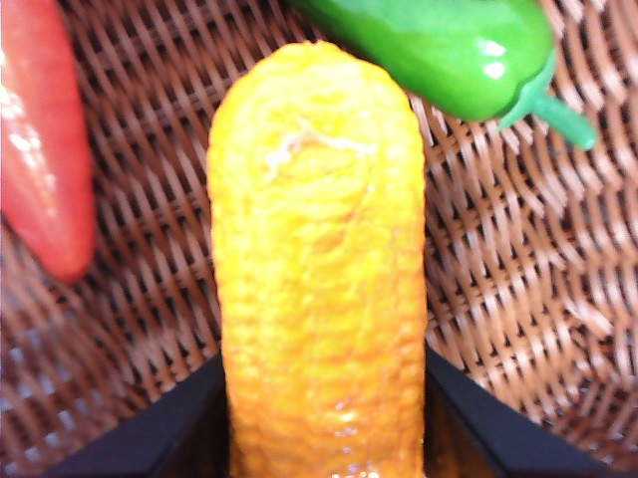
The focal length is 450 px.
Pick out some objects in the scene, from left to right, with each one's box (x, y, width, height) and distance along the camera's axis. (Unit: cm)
1. brown wicker basket: [0, 0, 638, 475], 14.1 cm
2. red toy pepper: [0, 0, 96, 282], 11.1 cm
3. green toy pepper: [289, 0, 307, 149], 10.4 cm

